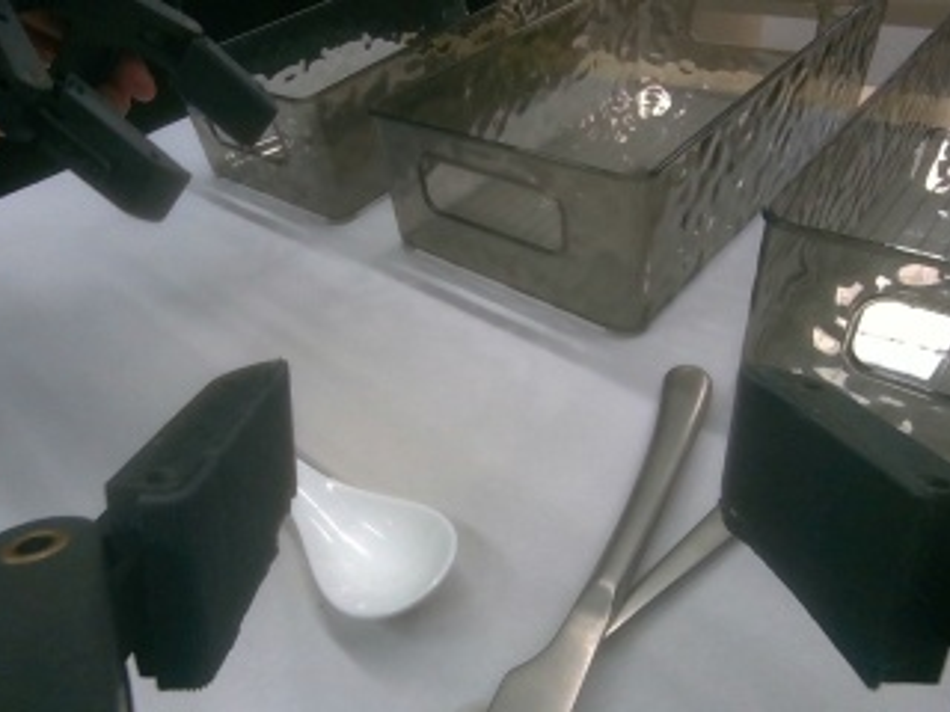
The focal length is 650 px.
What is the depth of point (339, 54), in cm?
51.2
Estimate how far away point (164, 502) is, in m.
0.06
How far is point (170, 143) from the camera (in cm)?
51.9
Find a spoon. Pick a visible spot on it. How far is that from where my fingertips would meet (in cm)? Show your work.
Where the fingertips would meet: pixel (501, 394), depth ≈ 11.2 cm
Spoon: pixel (372, 550), depth ≈ 22.0 cm
Ahead = object depth − fingertip depth = 22.0 − 11.2 = 10.8 cm
Right of the fingertips ≈ -3.5 cm
Down from the fingertips ≈ 6.0 cm
Straight-line distance = √(ahead² + right² + down²) = √(10.8² + (-3.5)² + 6.0²) = 12.8 cm
